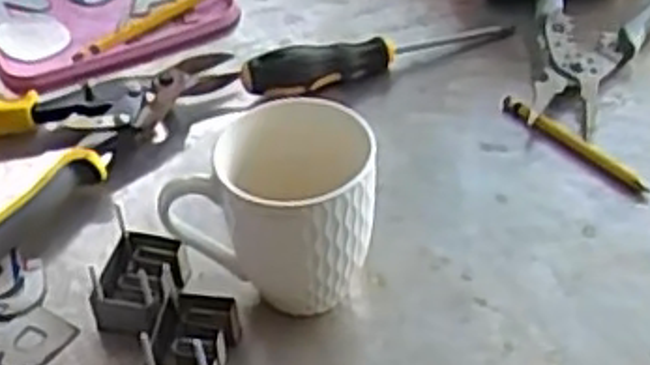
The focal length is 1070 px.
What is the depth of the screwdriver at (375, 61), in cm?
75.4
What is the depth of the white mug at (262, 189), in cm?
59.1
